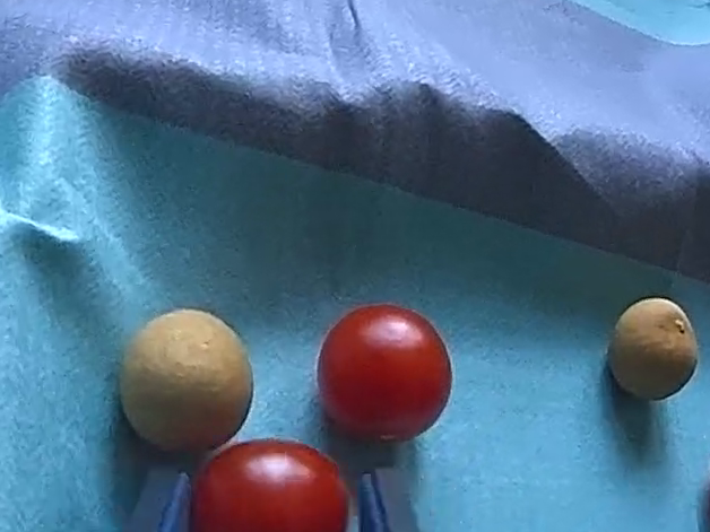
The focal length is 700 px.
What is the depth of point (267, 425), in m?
0.143
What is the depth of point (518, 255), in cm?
17.4
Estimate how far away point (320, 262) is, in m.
0.156
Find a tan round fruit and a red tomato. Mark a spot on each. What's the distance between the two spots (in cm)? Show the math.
Tan round fruit: at (184, 378), depth ≈ 12.1 cm
Red tomato: at (270, 511), depth ≈ 11.4 cm
Offset in the image plane ≈ 2.6 cm
Depth offset = 12.1 - 11.4 = 0.7 cm
Total distance = sqrt(offset in the image plane^2 + depth offset^2) = sqrt(2.6^2 + 0.7^2) = 2.7 cm
